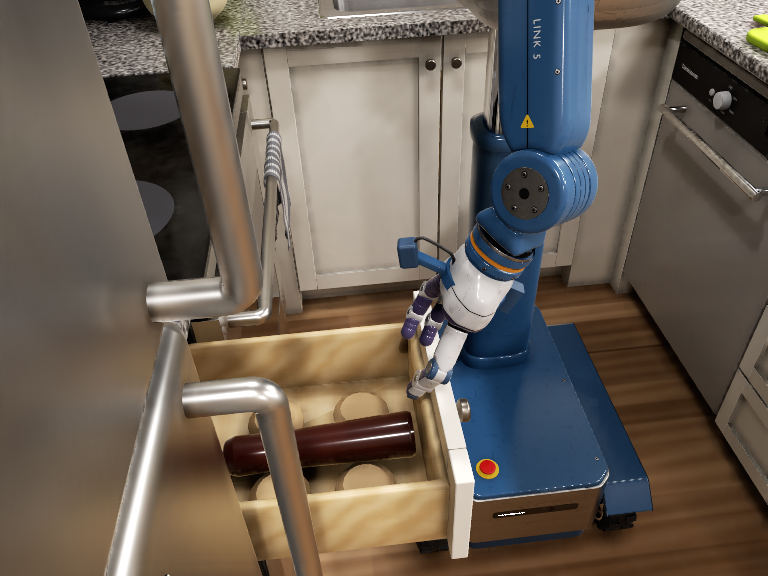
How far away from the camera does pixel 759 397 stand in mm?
1429

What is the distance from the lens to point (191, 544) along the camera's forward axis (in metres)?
0.378

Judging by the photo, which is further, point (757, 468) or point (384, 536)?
point (757, 468)

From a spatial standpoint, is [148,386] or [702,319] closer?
[148,386]

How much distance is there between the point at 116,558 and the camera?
0.287 metres

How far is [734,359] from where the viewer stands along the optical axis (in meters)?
1.524

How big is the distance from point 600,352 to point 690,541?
24.18 inches

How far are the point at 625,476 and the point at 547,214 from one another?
107.8 cm

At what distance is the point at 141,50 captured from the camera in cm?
148.4

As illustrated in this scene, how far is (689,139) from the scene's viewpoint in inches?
59.67

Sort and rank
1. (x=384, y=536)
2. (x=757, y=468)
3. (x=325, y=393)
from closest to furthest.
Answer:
(x=384, y=536) → (x=325, y=393) → (x=757, y=468)

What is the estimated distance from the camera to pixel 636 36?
5.498 feet

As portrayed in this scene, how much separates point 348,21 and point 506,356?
2.971ft

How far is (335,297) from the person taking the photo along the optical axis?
7.243ft

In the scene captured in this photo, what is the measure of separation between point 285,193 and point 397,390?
58.8 cm

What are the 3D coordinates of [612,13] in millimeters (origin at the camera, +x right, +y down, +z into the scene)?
(295, -354, 833)

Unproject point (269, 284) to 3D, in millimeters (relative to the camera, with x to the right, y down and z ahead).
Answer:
(-171, -5, 967)

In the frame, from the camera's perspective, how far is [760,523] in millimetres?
1516

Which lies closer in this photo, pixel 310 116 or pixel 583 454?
pixel 583 454

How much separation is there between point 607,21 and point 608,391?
4.056ft

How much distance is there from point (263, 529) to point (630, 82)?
157.1 cm

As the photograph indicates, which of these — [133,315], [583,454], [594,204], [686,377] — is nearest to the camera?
[133,315]

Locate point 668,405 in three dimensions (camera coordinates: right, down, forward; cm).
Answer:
(79.1, 32.7, 179.6)
